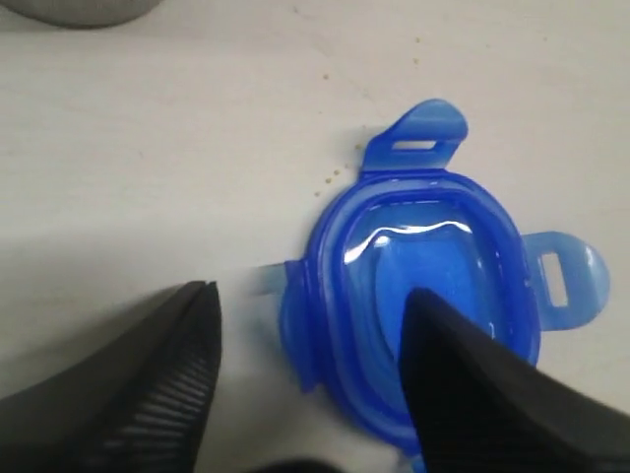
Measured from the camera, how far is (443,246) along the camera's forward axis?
16.3cm

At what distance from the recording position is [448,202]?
16.4cm

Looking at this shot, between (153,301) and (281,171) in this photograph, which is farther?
(281,171)

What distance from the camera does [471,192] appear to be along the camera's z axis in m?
0.16

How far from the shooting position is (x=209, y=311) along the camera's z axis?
0.11 metres

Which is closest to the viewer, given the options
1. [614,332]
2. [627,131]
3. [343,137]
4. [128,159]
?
[128,159]

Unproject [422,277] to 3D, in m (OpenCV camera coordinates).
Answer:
(0.036, 0.021, 0.159)

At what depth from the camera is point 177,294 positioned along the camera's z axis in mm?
107

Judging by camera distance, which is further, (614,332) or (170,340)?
(614,332)

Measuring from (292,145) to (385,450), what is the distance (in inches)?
3.81

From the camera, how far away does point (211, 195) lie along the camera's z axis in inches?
5.53

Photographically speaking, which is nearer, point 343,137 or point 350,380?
point 350,380

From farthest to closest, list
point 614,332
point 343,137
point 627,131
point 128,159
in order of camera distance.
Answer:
point 627,131 > point 614,332 > point 343,137 > point 128,159

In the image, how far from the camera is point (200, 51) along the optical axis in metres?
0.15

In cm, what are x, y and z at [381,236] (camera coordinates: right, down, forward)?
(2.2, 0.7, 15.4)

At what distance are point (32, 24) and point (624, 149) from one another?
0.24 metres

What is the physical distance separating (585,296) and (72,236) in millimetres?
161

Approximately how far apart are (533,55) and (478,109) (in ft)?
0.15

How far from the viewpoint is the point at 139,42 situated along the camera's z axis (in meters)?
0.14

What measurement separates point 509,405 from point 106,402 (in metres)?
0.05

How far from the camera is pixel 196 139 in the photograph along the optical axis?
0.14m

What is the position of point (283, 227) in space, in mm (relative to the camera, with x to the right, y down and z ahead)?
(-9, 4, 147)

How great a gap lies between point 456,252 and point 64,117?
0.411 feet
